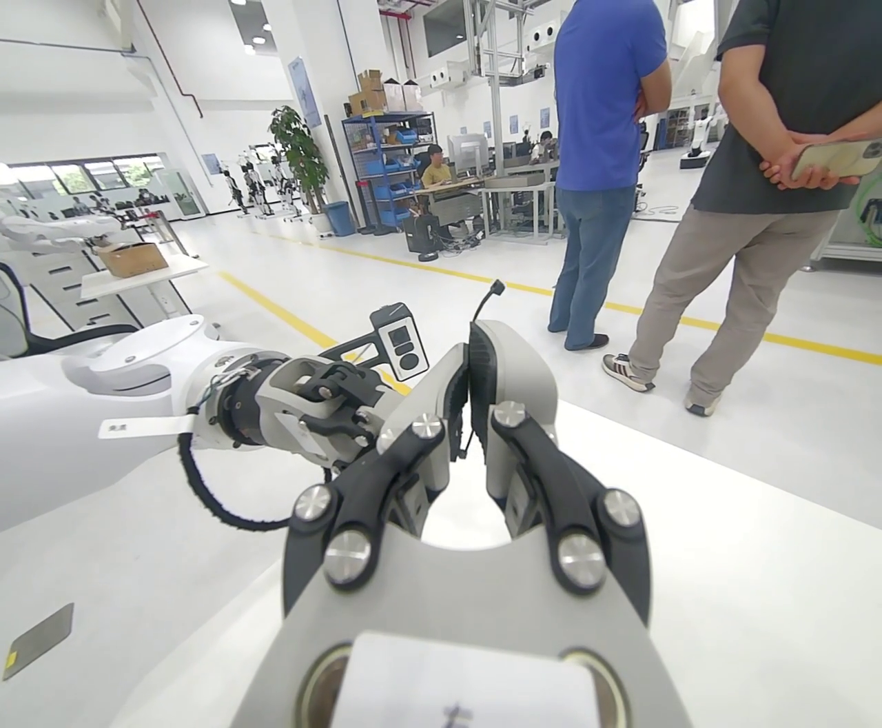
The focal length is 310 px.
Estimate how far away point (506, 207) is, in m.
4.100
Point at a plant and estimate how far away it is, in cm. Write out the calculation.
Position in the image: (292, 135)
Edge pixels: (288, 165), (318, 150)
Size in the image = sqrt((318 - 288)**2 + (165 - 150)**2) = 34 px
Real size ~ 52.4 cm
Depth = focal length * real size / size in the image = 310 * 52.4 / 34 = 477.8 cm
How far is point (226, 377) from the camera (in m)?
0.197
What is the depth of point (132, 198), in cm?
534.6
